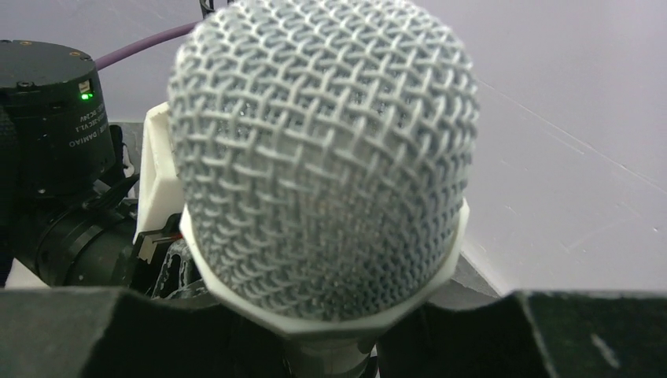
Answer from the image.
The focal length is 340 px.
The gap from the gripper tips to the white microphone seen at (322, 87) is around 0.11 m.
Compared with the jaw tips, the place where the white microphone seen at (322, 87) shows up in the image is higher.
